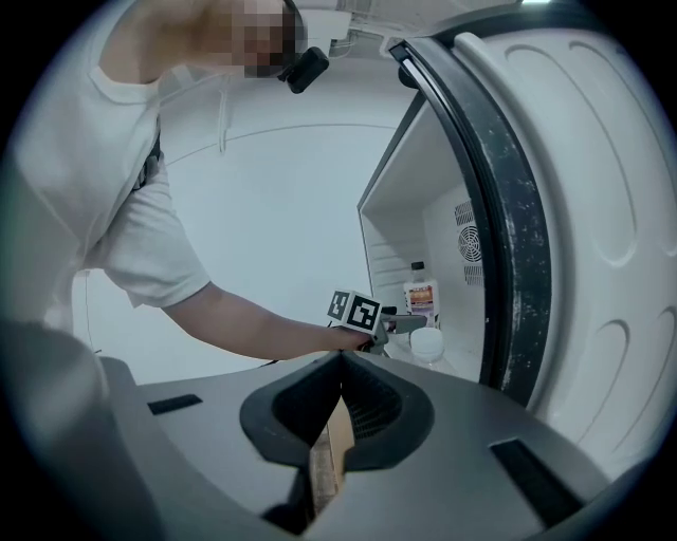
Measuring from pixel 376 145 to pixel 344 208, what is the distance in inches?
23.93

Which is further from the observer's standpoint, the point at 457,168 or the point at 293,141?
the point at 293,141

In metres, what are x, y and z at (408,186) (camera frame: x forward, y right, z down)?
(0.309, 0.147, -0.183)

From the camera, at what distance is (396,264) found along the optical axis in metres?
0.464

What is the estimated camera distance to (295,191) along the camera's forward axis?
927 mm

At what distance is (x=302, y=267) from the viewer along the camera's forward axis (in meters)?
0.936

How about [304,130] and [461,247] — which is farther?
[304,130]

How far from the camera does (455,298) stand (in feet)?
1.261

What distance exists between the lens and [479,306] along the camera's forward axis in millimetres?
301

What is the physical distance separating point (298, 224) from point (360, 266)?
45.8cm

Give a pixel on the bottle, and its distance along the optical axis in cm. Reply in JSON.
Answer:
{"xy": [422, 297], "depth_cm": 33.6}

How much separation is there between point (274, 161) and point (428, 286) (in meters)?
1.152

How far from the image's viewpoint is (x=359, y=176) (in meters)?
0.992

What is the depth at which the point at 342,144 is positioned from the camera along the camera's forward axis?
3.190 ft

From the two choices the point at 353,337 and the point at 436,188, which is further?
the point at 436,188

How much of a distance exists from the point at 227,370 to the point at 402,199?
1.328m

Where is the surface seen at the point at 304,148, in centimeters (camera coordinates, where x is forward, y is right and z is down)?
(93.1, -25.5, -84.2)

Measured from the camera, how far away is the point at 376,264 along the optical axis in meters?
0.461
